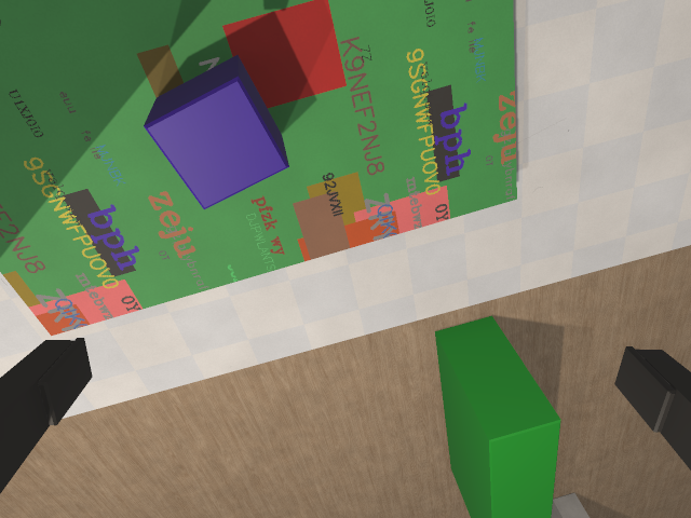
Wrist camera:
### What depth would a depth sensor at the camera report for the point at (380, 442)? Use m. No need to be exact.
1.75

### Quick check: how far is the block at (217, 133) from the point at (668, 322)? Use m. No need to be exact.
1.90

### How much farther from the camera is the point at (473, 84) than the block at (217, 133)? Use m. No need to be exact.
0.04

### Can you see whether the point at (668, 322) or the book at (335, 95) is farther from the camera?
point at (668, 322)

